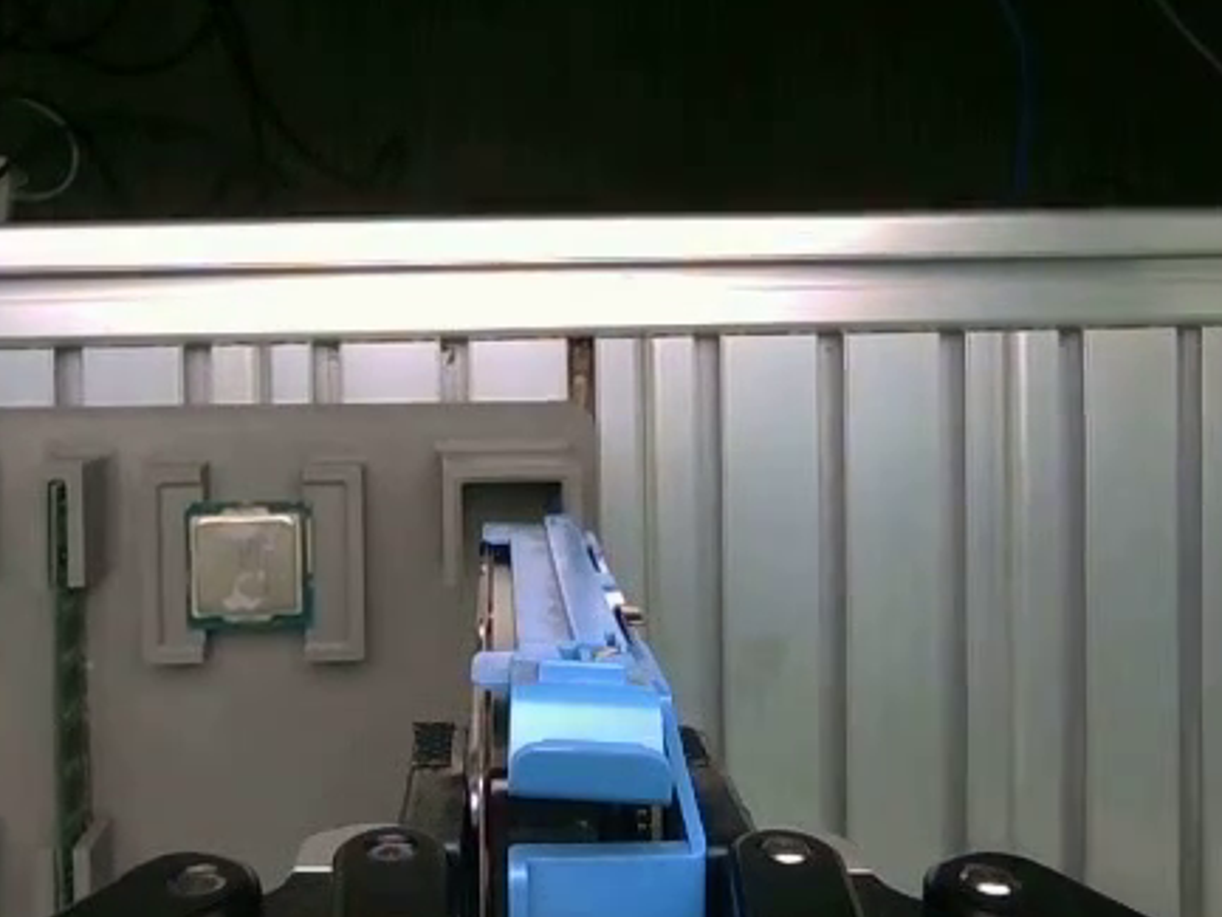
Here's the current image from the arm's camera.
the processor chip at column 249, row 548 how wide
My estimate is 3 centimetres.

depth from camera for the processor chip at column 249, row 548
Maybe 33 centimetres.

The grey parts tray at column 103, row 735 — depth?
34 centimetres, roughly.

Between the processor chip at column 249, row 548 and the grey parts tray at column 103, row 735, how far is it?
Somewhere around 8 centimetres.

